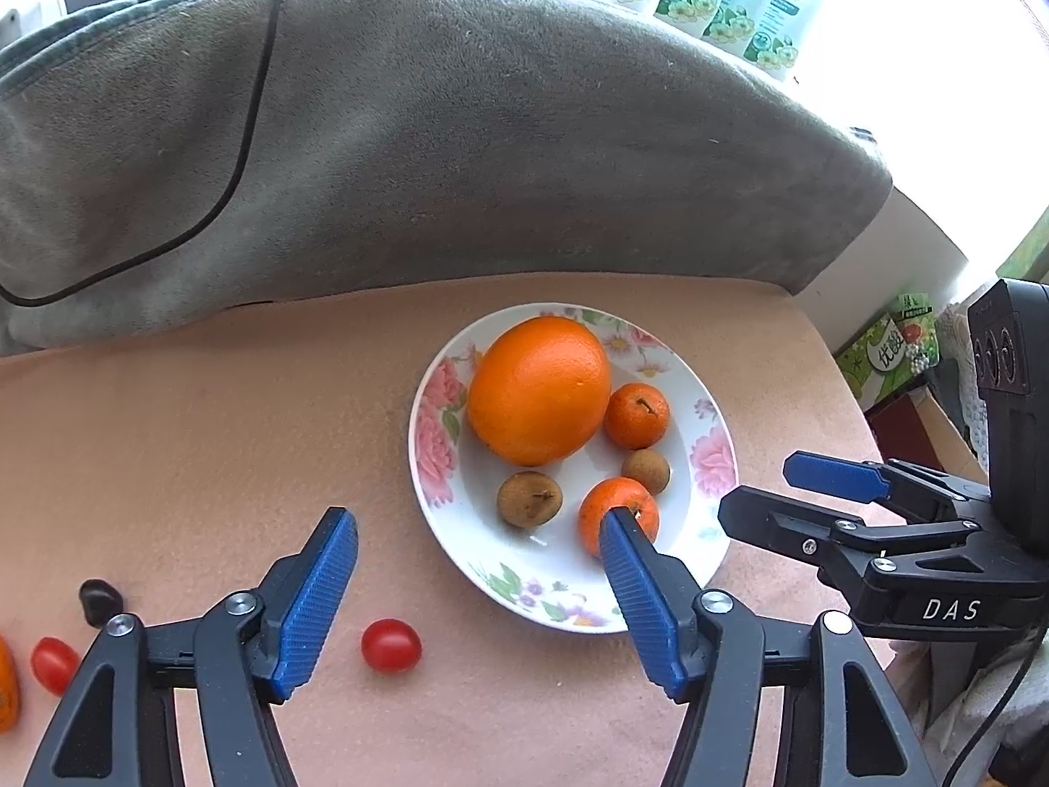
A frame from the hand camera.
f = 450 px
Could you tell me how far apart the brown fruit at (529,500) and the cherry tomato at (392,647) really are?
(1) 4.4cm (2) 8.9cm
(2)
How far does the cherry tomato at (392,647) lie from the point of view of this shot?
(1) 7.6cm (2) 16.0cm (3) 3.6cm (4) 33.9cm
(2)
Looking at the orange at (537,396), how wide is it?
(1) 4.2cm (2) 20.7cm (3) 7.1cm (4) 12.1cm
(3)
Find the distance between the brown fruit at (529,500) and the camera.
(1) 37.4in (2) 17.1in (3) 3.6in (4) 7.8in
(4)
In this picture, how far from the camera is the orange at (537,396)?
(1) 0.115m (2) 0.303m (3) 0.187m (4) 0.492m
(3)
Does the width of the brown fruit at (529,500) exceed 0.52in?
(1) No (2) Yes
(2)
